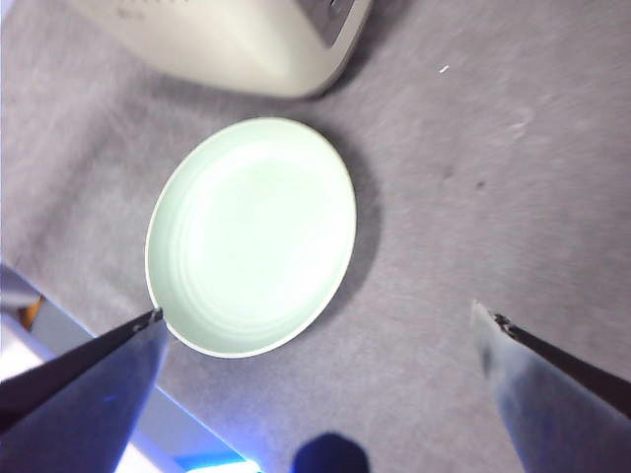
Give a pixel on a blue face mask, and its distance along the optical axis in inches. The camera can't see the blue face mask from here.
